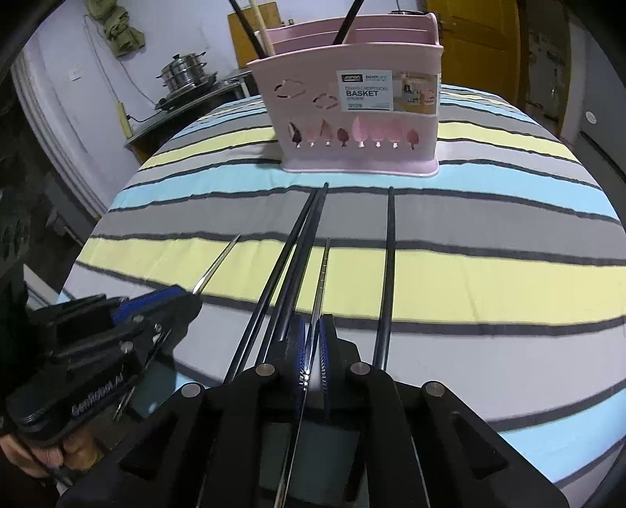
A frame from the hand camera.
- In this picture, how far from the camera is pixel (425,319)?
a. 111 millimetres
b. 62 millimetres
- a
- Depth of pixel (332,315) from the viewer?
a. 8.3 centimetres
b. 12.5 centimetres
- b
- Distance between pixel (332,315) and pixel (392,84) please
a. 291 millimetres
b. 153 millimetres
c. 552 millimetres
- b
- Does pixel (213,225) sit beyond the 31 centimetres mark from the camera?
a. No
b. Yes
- a
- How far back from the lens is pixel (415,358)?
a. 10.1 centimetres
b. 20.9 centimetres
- a
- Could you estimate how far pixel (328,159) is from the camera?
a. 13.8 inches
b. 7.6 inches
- b
